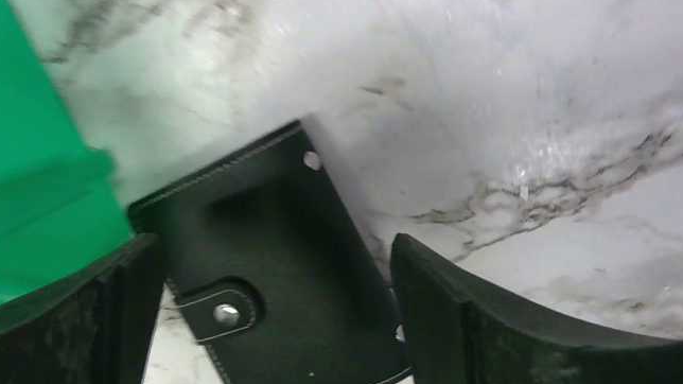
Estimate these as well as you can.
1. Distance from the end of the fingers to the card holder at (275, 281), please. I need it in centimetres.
2.6 centimetres
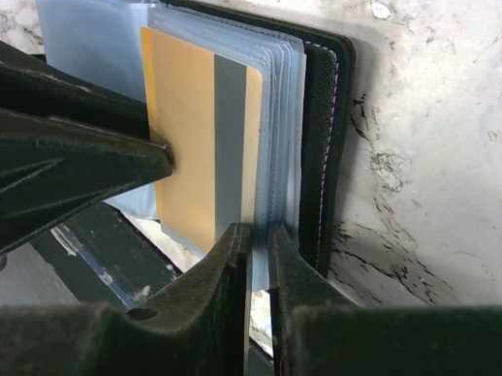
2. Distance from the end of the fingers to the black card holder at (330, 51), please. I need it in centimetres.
6.8 centimetres
